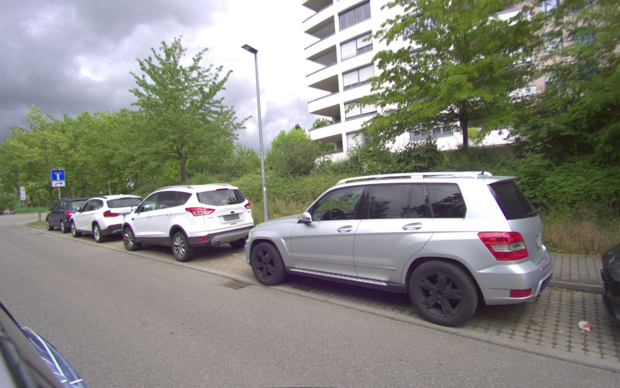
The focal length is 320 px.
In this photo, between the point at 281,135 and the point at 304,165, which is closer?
the point at 304,165

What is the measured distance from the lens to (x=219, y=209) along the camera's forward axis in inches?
281

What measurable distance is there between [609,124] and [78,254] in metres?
13.8

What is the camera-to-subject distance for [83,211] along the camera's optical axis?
1205 centimetres

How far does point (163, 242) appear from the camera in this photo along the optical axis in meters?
7.65

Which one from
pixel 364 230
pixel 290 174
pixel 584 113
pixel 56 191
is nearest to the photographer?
pixel 364 230

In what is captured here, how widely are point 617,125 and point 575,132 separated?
1129mm

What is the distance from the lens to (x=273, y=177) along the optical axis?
1289 cm

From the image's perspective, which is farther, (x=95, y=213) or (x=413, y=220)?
(x=95, y=213)

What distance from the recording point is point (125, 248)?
9281mm

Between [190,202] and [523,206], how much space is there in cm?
616

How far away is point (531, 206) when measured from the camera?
3.49 m

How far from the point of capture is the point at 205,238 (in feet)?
22.8

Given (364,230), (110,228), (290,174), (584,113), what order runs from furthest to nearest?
(290,174) > (110,228) > (584,113) > (364,230)

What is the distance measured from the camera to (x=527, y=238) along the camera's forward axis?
3.18 metres

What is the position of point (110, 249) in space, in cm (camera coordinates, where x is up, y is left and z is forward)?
(-162, 579, 959)

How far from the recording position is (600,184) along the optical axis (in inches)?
258

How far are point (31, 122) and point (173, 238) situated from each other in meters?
17.4

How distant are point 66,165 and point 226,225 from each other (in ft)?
57.5

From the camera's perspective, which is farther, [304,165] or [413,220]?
[304,165]

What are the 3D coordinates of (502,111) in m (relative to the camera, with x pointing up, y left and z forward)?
(1.98, -4.93, 8.05)

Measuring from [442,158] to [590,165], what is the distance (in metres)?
3.41

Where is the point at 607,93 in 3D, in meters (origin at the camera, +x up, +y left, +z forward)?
(1.94, -6.10, 6.51)
